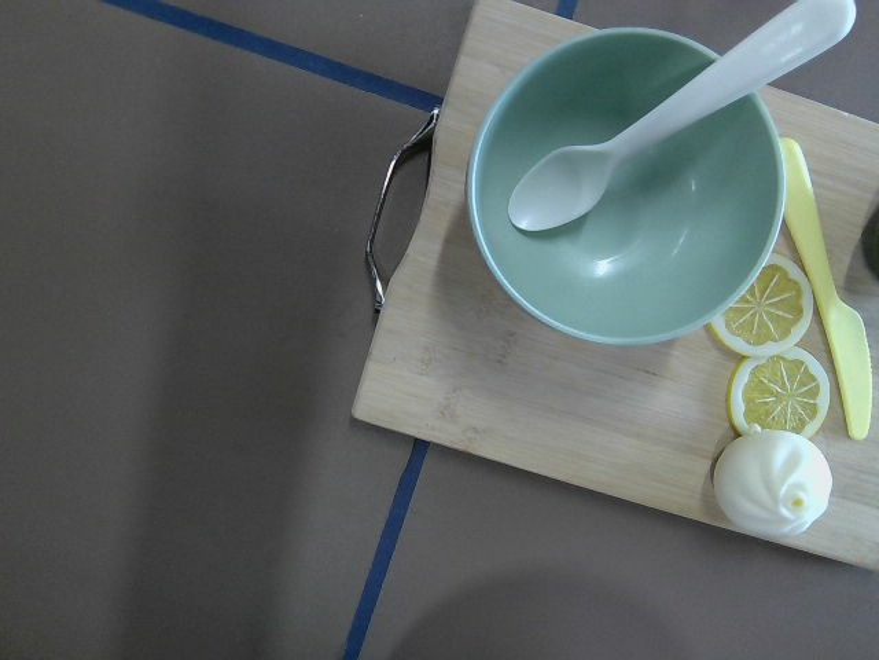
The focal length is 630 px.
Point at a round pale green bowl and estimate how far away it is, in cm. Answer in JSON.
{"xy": [679, 237], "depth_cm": 31.6}
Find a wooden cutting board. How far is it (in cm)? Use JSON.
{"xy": [464, 374], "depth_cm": 35.1}
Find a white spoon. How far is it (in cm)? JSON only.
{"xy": [563, 186], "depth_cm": 31.1}
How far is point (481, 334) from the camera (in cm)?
34.9
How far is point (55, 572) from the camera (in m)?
0.360
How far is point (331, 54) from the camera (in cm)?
34.5
